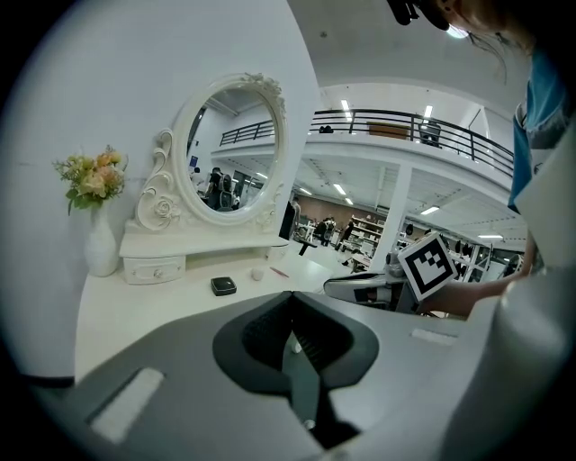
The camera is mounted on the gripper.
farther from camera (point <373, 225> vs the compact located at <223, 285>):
point <373, 225>
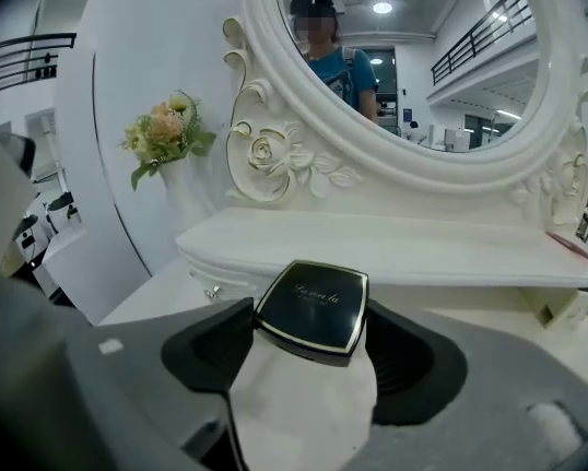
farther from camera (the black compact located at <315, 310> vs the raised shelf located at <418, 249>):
raised shelf
